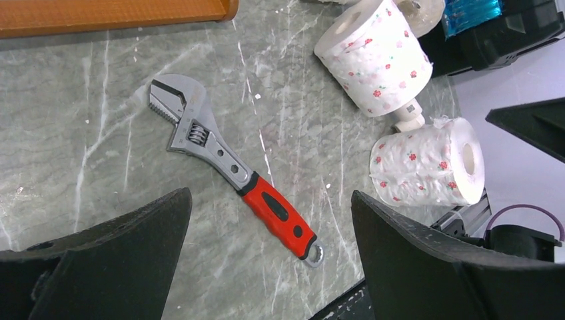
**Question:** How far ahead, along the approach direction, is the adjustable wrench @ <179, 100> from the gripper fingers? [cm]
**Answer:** 11.7 cm.

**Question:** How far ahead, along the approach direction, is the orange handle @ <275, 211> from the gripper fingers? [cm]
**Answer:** 6.5 cm.

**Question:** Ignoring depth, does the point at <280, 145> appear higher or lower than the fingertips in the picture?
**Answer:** Higher.

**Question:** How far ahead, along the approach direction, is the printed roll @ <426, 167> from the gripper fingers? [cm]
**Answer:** 14.5 cm.

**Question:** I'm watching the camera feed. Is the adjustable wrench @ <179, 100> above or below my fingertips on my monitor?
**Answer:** Above.

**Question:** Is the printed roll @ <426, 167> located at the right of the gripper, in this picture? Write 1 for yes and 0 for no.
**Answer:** 1

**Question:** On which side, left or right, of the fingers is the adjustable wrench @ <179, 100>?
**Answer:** Left.

